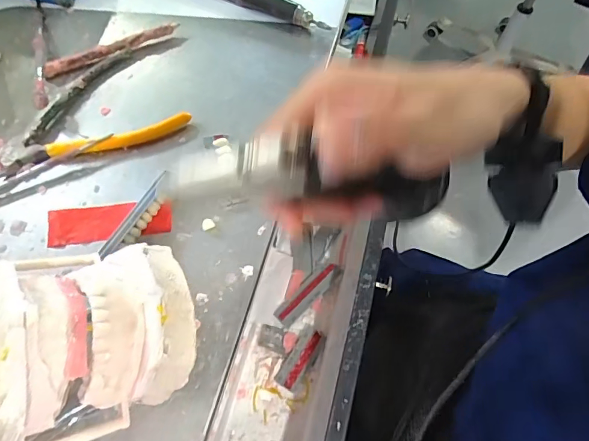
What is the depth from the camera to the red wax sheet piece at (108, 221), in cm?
29.1
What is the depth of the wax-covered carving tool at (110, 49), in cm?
36.1
